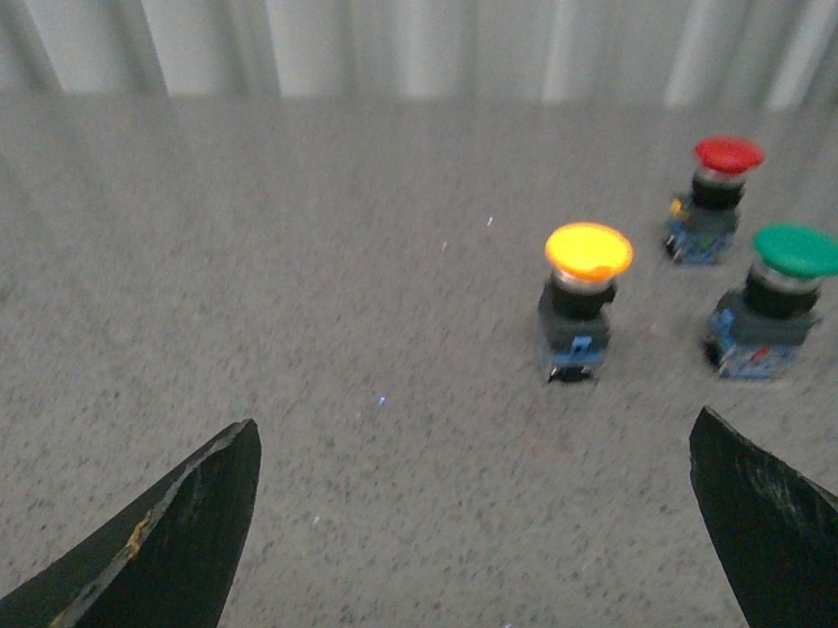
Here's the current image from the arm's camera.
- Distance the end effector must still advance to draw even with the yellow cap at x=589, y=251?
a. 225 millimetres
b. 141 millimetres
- b.
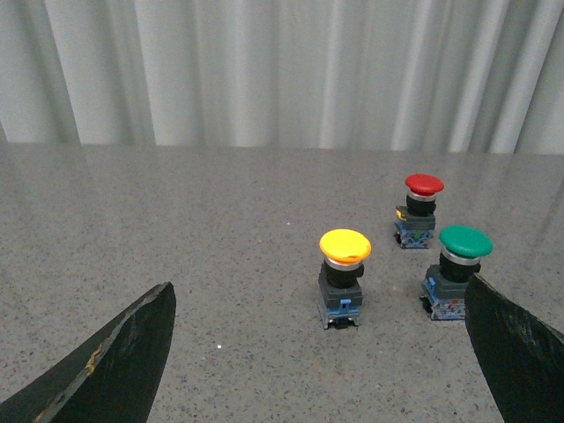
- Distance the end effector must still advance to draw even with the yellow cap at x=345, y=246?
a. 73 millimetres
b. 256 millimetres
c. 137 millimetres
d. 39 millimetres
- c.
